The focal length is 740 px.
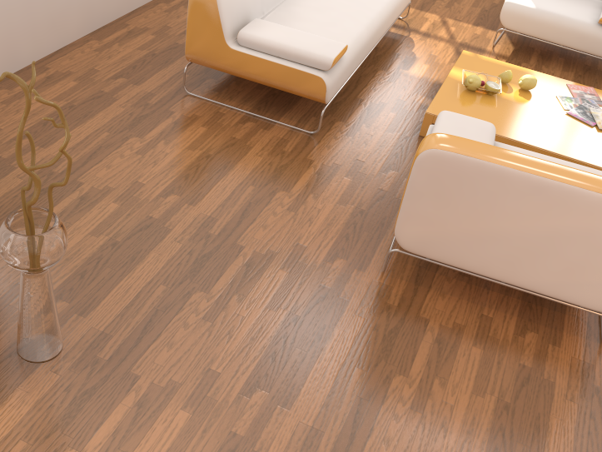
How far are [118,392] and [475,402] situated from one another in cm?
122

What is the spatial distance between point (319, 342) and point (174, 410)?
604 millimetres

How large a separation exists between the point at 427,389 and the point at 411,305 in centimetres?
42

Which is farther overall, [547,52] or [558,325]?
[547,52]

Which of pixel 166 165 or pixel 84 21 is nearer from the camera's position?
pixel 166 165

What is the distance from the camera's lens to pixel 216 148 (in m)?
3.64

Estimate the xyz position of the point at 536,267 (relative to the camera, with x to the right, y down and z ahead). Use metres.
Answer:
(0.88, 0.15, 2.80)

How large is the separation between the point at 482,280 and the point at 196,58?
6.18ft

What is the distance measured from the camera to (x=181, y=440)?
2295 mm

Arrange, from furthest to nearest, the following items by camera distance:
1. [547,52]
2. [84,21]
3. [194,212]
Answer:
[547,52] → [84,21] → [194,212]

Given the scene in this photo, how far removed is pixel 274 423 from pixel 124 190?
53.4 inches

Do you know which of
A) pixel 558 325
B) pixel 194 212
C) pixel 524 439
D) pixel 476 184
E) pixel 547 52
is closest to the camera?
pixel 524 439

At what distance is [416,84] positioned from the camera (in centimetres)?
458

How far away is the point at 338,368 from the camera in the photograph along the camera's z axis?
2634 millimetres

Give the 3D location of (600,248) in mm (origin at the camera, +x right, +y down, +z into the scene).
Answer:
(1067, 78, 2682)

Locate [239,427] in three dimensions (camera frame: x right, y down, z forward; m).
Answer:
(-0.20, 0.64, 2.37)

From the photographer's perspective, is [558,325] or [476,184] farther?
[558,325]

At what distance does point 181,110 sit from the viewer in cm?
389

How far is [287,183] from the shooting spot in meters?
3.50

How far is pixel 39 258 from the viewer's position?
7.00 feet

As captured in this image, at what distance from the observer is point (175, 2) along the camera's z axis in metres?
5.05

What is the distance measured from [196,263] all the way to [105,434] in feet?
2.81

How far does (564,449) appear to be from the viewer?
8.25 ft
